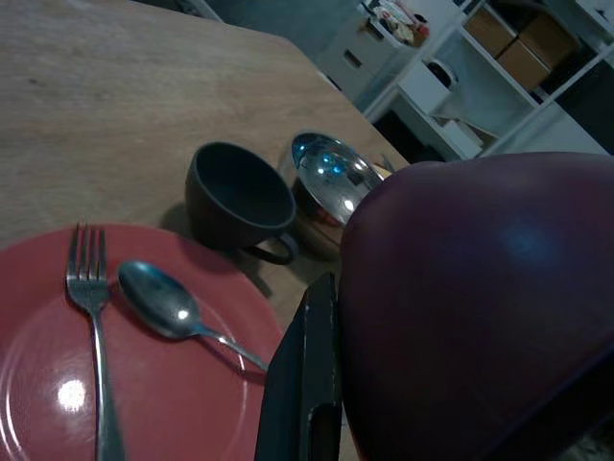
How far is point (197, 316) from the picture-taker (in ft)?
0.911

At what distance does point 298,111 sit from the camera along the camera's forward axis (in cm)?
67.6

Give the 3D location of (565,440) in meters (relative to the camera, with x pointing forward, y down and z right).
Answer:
(0.075, 0.041, 0.050)

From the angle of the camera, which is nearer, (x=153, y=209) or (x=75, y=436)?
(x=75, y=436)

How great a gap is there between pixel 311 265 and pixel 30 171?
263mm

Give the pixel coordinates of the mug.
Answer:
(480, 307)

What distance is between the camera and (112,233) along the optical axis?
0.910 ft

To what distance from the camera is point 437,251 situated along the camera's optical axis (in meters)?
0.074

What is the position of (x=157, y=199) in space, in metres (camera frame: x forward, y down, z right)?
(0.343, -0.027, -0.133)

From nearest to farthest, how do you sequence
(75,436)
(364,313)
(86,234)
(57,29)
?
1. (364,313)
2. (75,436)
3. (86,234)
4. (57,29)

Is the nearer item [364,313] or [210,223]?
[364,313]

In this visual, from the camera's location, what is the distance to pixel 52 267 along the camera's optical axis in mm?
241

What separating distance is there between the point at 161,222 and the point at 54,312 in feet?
0.381

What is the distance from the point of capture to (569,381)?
60mm

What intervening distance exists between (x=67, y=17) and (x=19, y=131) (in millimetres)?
213

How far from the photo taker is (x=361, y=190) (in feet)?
1.636

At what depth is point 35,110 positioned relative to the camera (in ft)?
1.064

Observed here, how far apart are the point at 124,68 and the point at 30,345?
13.35 inches
